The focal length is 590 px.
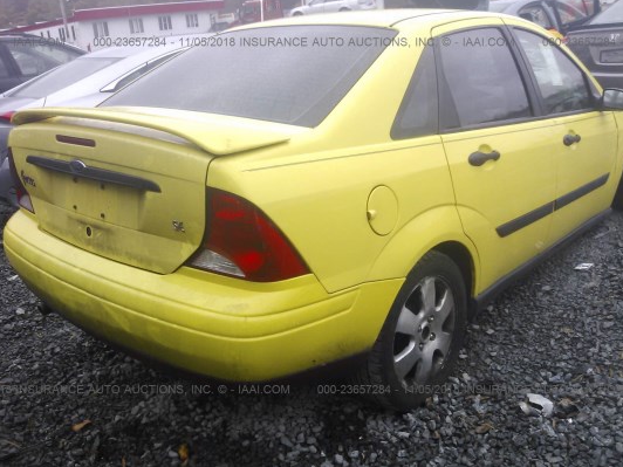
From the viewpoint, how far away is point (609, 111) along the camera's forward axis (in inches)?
148

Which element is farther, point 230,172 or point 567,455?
point 567,455

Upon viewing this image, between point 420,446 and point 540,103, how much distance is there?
1.90 metres

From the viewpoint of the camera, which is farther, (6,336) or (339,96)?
(6,336)

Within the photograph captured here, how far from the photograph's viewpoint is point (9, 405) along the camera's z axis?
258 centimetres

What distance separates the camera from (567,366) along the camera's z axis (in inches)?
108

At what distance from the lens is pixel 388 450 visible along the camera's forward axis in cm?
227

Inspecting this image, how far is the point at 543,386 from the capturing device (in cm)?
262

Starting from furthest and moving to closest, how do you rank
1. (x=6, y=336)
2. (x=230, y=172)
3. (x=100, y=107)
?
1. (x=6, y=336)
2. (x=100, y=107)
3. (x=230, y=172)

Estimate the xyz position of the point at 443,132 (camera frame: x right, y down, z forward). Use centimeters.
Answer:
(54, -41, 244)

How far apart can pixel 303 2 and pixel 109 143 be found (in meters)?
37.0

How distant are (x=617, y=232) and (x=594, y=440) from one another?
2412 mm

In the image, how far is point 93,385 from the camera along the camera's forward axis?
8.94 feet

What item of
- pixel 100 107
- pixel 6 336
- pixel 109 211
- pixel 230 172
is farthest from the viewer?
pixel 6 336

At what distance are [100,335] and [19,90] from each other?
167 inches

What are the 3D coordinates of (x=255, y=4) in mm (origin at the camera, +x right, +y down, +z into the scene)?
(-3069, -12650, 32788)

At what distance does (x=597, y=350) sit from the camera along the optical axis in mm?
2851

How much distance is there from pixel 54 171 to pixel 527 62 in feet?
7.87

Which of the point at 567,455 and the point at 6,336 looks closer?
the point at 567,455

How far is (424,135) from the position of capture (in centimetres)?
235

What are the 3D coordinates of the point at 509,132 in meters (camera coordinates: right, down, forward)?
(0.93, -0.47, 2.77)

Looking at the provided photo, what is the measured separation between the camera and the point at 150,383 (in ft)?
8.87

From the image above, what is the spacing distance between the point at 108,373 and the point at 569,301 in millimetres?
2525
